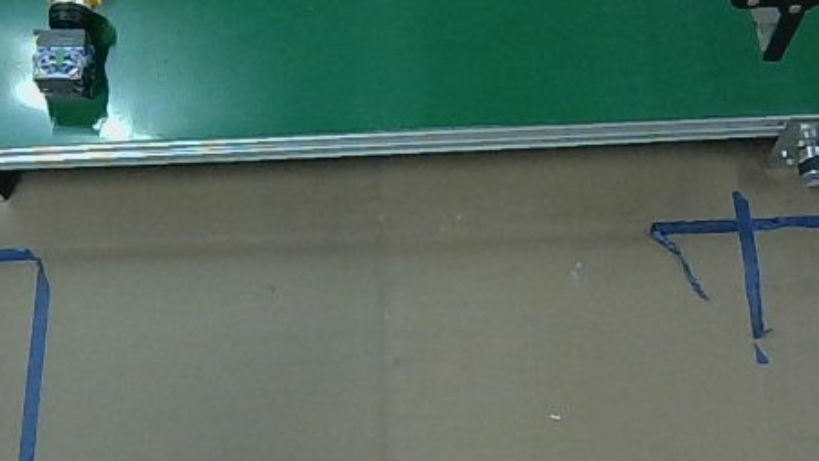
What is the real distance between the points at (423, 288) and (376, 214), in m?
0.067
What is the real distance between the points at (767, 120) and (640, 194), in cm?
10.1
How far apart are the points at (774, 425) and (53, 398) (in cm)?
47.6
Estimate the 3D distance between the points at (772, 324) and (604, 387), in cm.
12.2
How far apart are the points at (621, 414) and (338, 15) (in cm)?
33.5
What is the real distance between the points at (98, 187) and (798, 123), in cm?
48.7
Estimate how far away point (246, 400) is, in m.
0.840
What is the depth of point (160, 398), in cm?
84.6
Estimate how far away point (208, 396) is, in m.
0.843
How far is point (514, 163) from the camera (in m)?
0.903
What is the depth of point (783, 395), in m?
0.828
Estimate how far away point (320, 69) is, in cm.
86.6
